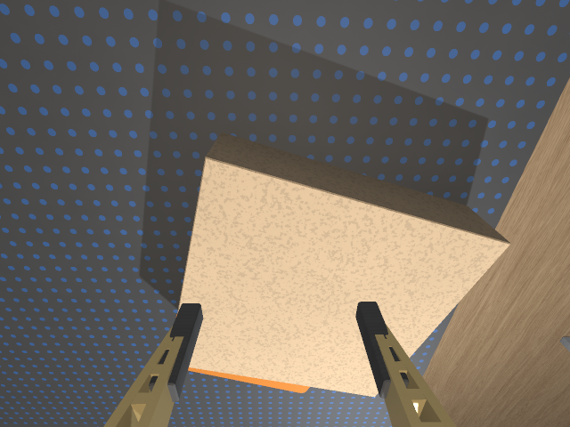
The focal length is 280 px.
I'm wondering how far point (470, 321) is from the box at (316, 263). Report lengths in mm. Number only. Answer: 1430
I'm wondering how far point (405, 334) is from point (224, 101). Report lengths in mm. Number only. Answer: 260
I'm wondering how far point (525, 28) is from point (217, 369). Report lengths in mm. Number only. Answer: 384
